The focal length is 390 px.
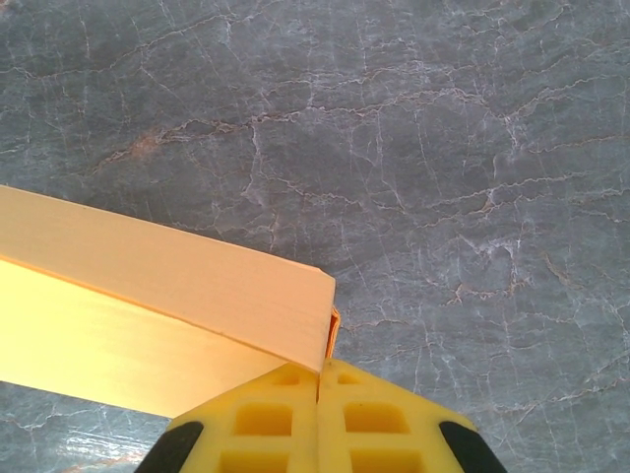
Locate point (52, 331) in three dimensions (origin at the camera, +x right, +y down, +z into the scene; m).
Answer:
(-0.065, 0.024, 0.093)

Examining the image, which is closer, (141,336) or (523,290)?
(141,336)

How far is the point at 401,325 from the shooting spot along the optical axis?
213 mm

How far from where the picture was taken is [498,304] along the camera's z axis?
0.216 metres

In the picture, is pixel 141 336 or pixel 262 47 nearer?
pixel 141 336

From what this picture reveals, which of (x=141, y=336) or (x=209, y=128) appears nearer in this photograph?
(x=141, y=336)

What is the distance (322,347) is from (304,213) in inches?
5.32

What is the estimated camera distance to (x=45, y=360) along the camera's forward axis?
99mm

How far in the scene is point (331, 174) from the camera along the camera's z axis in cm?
21.6

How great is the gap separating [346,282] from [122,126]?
0.498 ft

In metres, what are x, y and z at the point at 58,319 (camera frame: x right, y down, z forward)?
(-0.062, 0.021, 0.091)

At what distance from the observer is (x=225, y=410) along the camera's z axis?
6.8cm

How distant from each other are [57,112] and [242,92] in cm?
10.3

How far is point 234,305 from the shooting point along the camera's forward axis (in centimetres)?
9.0

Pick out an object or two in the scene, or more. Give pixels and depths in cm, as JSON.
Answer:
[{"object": "paper box", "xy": [148, 286], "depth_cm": 9.0}]

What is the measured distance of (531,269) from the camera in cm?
21.7

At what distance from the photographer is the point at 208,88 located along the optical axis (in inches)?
8.53

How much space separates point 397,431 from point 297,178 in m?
0.162
